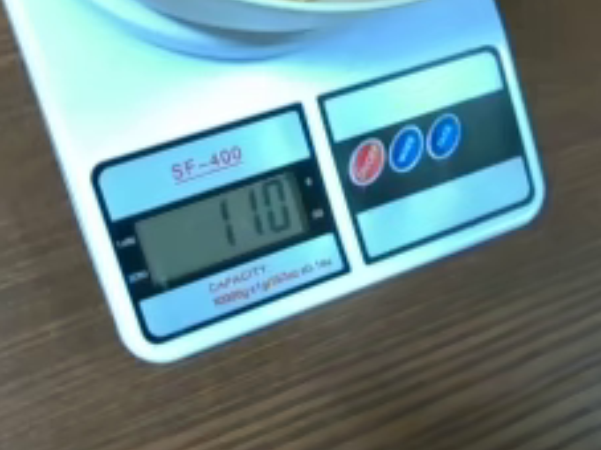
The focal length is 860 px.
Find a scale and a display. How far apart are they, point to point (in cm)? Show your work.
Scale: pixel (300, 162), depth ≈ 26.5 cm
Display: pixel (236, 223), depth ≈ 25.9 cm
Difference across the image ≈ 2.7 cm
Depth difference = 26.5 − 25.9 = 0.6 cm
Straight-line distance = √(difference across the image² + depth difference²) = √(2.7² + 0.6²) = 2.8 cm
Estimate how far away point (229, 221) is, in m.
0.258
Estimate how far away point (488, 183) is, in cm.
28.8
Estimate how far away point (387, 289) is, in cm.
29.0
